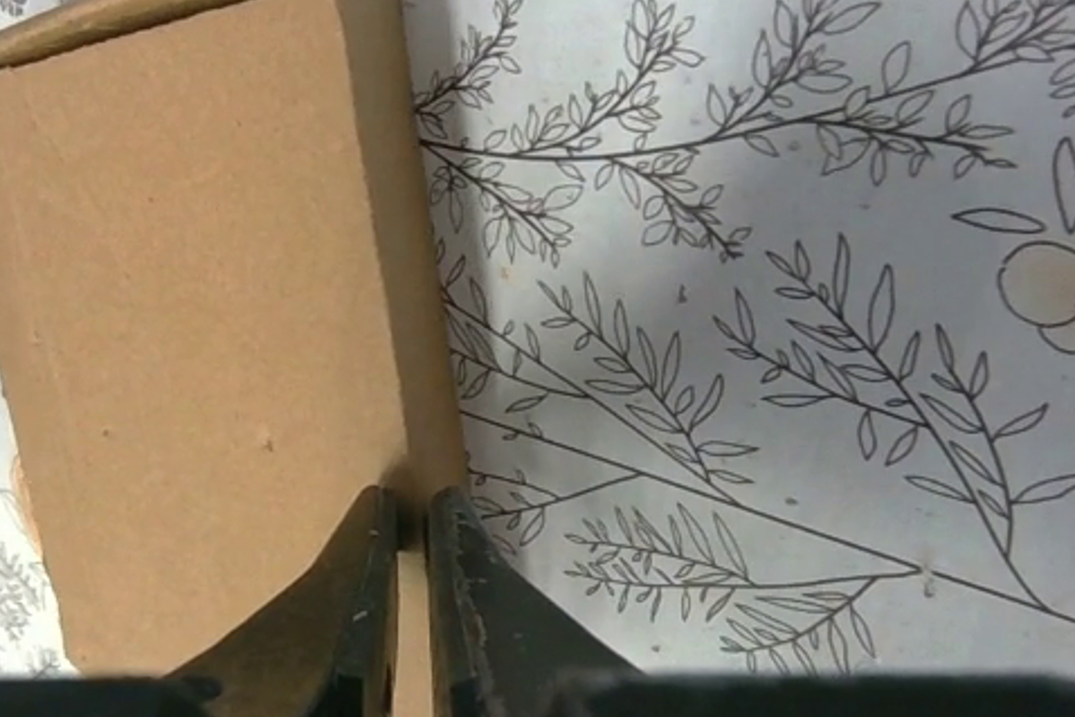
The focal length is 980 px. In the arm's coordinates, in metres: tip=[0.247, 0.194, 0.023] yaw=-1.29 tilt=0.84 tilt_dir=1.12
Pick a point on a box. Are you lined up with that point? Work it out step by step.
Box: at (176, 138)
Going straight down, the gripper lands at: (496, 458)
Offset right in the picture ~ -0.042 m
Offset up in the picture ~ 0.053 m
Picture right, in the arm's axes = (cos(yaw), sin(yaw)) = (cos(-1.29), sin(-1.29)) = (0.277, -0.961)
Picture up, in the arm's axes = (-sin(yaw), cos(yaw)) = (0.961, 0.277)
Move = offset right * picture right + offset up * picture up = -0.042 * (0.277, -0.961) + 0.053 * (0.961, 0.277) = (0.039, 0.055) m
Target = tip + move = (0.247, 0.194) + (0.039, 0.055) = (0.286, 0.249) m
Distance to move = sqrt(0.039**2 + 0.055**2) = 0.067 m
Lined up (within 0.02 m)? 0.067 >= 0.02, so no
